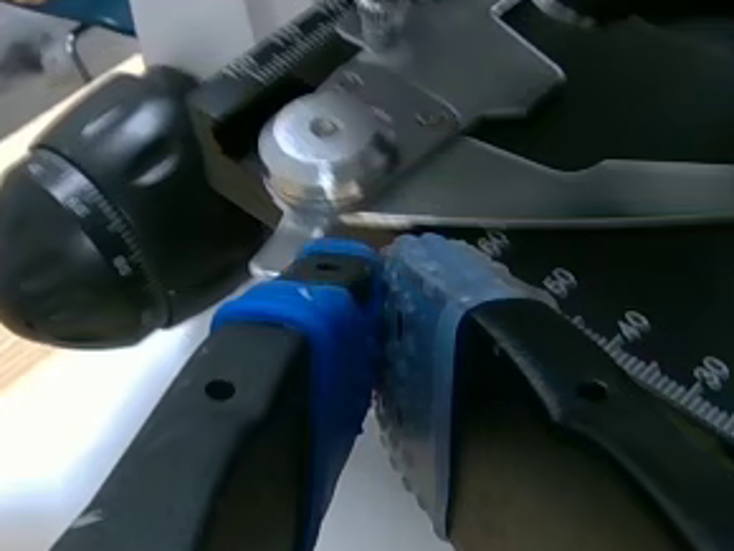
| 3D distance between the spot at pixel 502,400 and the spot at pixel 628,173 | 45 mm |
| stage clip position in the image | 588,180 |
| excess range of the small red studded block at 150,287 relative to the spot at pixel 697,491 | not visible |
| the spot at pixel 661,367 range from camera | 111 mm |
